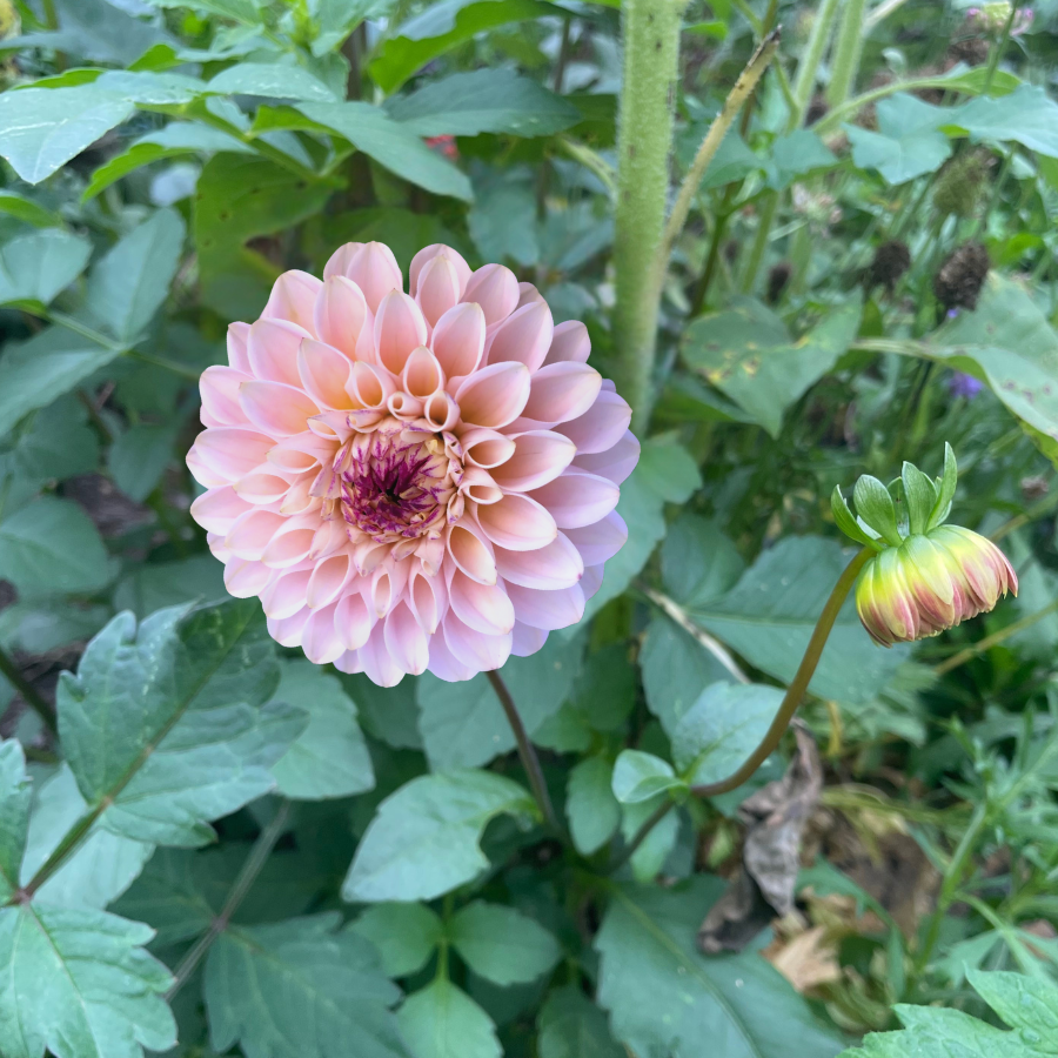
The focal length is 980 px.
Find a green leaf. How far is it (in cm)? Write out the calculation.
Pixel: (175, 720)
Endpoints: (107, 825), (253, 600)
Size in the image = √((253 − 107)² + (825 − 600)²) = 268 px
Physical size ≈ 6.7 cm
Distance = focal length × physical size ÷ size in the image = 980 × 6.7 ÷ 268 = 24.5 cm
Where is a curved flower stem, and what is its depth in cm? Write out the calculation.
Pixel: (797, 680)
Endpoints: (724, 792), (870, 548)
Size in the image = √((870 − 724)² + (792 − 548)²) = 284 px
Physical size ≈ 6.1 cm
Distance = focal length × physical size ÷ size in the image = 980 × 6.1 ÷ 284 = 21.0 cm
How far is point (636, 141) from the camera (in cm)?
26.7
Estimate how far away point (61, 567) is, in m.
0.30
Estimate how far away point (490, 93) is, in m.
0.27
